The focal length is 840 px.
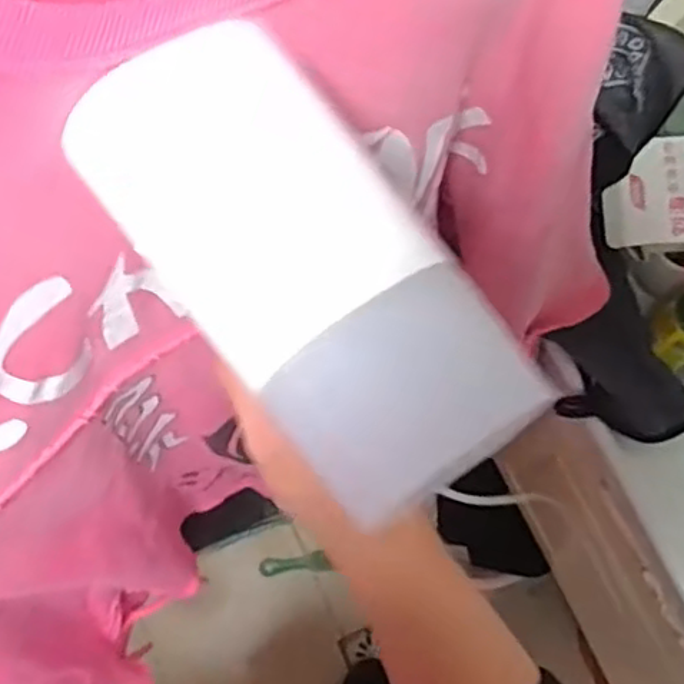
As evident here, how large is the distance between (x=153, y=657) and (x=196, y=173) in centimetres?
129.2

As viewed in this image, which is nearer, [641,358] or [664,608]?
[641,358]

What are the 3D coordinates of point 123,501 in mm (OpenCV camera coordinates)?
(-155, 113, 590)

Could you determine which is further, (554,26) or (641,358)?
(641,358)

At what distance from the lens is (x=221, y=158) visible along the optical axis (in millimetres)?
296

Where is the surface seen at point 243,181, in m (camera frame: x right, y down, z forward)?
(-0.034, -0.056, 0.294)

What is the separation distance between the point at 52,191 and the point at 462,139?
280 mm

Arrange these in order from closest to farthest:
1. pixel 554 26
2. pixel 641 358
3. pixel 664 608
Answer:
pixel 554 26 < pixel 641 358 < pixel 664 608

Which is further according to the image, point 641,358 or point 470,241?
point 641,358

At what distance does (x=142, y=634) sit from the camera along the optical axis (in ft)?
4.651

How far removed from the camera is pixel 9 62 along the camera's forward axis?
0.247 m

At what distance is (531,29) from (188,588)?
691 millimetres

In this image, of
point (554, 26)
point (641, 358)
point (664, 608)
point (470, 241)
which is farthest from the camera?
point (664, 608)

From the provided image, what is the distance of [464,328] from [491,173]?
0.260 metres

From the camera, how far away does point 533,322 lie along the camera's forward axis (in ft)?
2.071

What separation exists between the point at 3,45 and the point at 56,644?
0.540 meters

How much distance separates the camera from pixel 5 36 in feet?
0.791

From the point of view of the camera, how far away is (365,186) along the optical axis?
287 millimetres

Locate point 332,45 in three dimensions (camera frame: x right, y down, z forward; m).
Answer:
(-0.004, -0.115, 0.327)

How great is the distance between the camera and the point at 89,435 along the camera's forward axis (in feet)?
1.562

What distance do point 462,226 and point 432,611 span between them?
11.36 inches

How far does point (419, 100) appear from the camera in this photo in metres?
0.393

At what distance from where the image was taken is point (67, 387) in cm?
41.0
